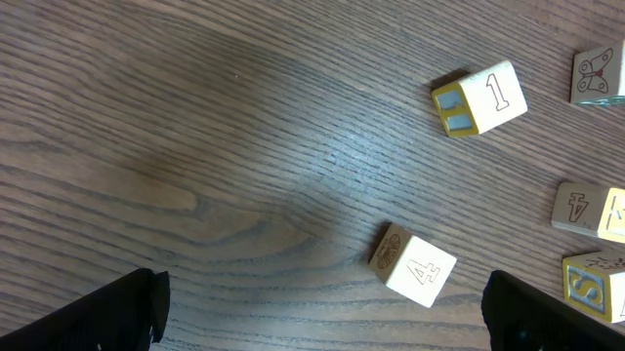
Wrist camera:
Distance from the claw tips to the pale block at (411, 264) is estimated at 0.09 metres.
